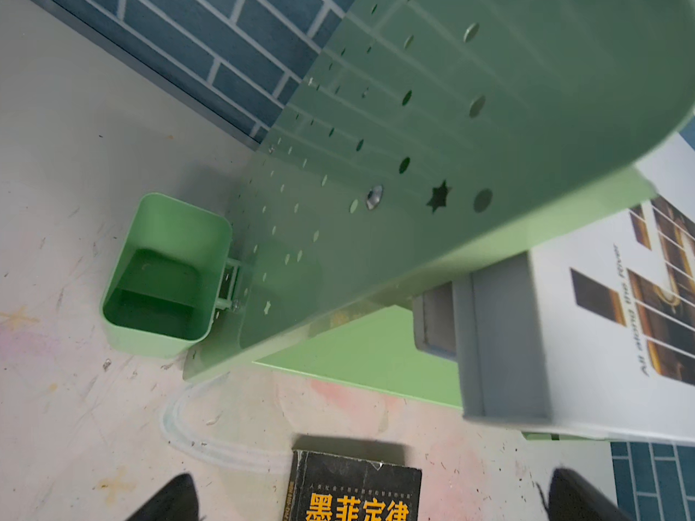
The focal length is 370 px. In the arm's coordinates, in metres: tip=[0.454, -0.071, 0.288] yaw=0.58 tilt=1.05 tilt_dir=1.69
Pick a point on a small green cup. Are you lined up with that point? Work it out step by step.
Small green cup: at (162, 275)
Where the gripper would land if it went straight down: (154, 465)
Error right in the image ~ -0.027 m, ignoring height (the point only appears right of the landing spot because of the viewpoint)
Error up in the image ~ 0.138 m
Image right, in the arm's axes = (cos(yaw), sin(yaw)) = (cos(0.58), sin(0.58)) = (0.836, 0.548)
Image up, in the arm's axes = (-sin(yaw), cos(yaw)) = (-0.548, 0.836)
Move = error right * image right + error up * image up = -0.027 * (0.836, 0.548) + 0.138 * (-0.548, 0.836) = (-0.098, 0.101) m
Target = tip + move = (0.454, -0.071) + (-0.098, 0.101) = (0.356, 0.030) m
Distance to move = sqrt((-0.098)**2 + 0.101**2) = 0.141 m
Lined up (within 0.02 m)? 0.141 >= 0.02, so no
